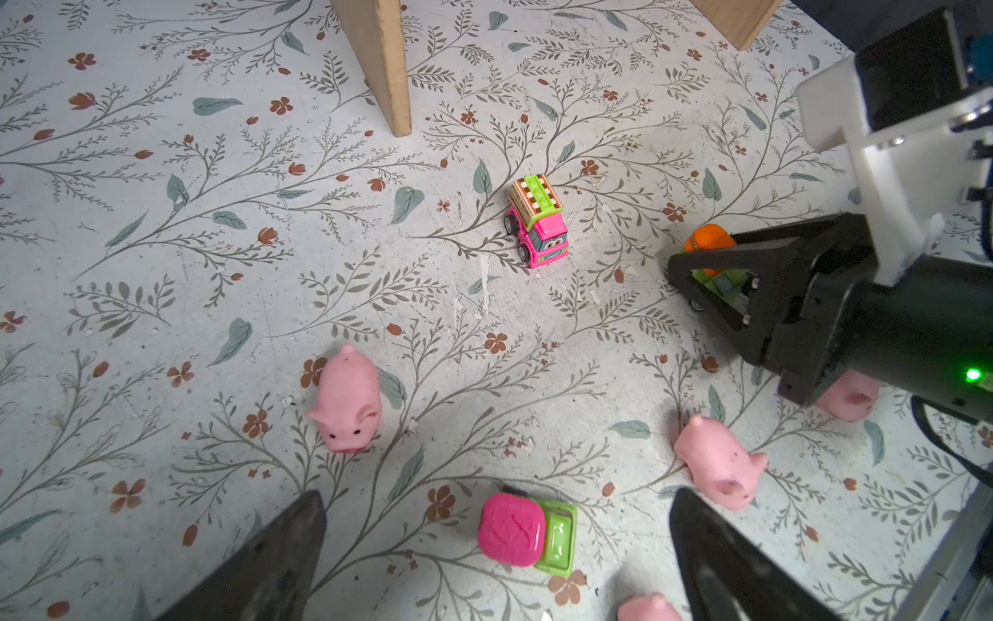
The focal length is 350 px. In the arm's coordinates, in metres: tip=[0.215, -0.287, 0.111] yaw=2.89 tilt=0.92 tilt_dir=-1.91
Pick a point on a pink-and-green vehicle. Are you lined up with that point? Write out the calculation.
Pink-and-green vehicle: at (526, 532)
Where the gripper would land if it went straight down: (471, 501)
Gap right in the image: about 0.022 m
Gap up in the image: about -0.011 m
Image right, in the arm's axes = (cos(yaw), sin(yaw)) = (cos(2.89), sin(2.89)) = (-0.969, 0.249)
Image up, in the arm's axes = (-sin(yaw), cos(yaw)) = (-0.249, -0.969)
Move = gap right * image right + gap up * image up = 0.022 * (-0.969, 0.249) + (-0.011) * (-0.249, -0.969) = (-0.019, 0.016) m
Goal = tip + move = (0.215, -0.287) + (-0.019, 0.016) = (0.196, -0.271) m
Length of the move = sqrt((-0.019)^2 + 0.016^2) = 0.025 m
Lined up (within 0.02 m)? 0.025 >= 0.02, so no
